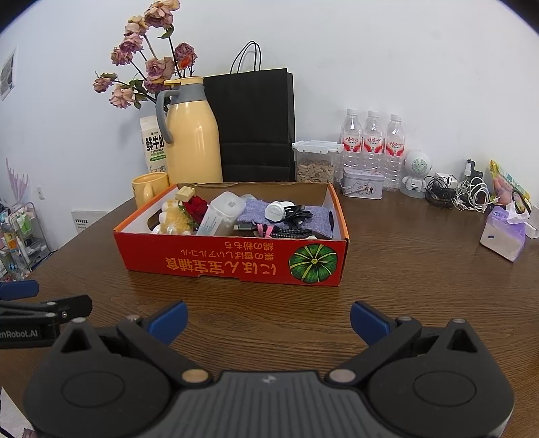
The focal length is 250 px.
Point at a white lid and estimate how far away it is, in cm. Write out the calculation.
Pixel: (229, 204)
Opposite edges: (215, 198), (242, 211)
Size in pixels = sqrt((242 - 215)^2 + (211 - 198)^2) = 30 px
True size: about 4.3 cm
Distance = focal length * true size / size in pixels = 250 * 4.3 / 30 = 35.8 cm
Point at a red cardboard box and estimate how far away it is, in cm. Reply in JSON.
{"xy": [248, 259], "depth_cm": 30.4}
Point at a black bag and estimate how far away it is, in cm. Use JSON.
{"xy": [251, 105], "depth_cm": 57.5}
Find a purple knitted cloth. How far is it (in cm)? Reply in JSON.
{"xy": [253, 213], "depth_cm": 37.3}
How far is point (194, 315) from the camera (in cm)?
27.5
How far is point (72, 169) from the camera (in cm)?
93.9
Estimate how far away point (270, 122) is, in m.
0.582
